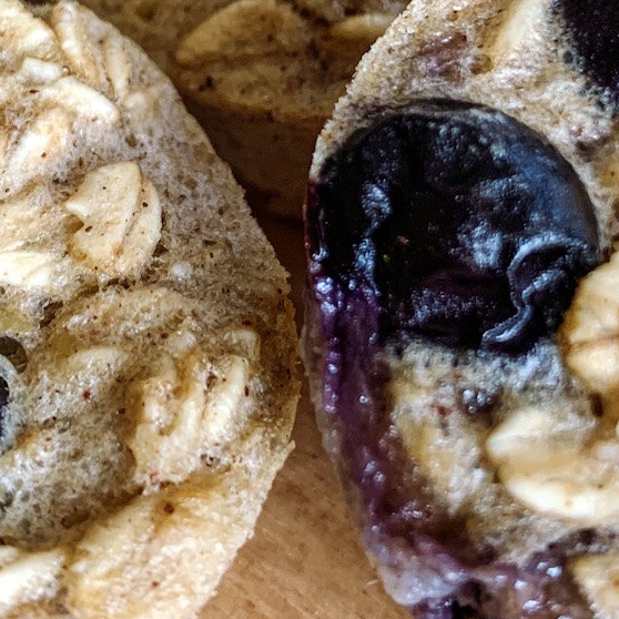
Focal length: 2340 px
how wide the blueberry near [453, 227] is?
1.5cm.

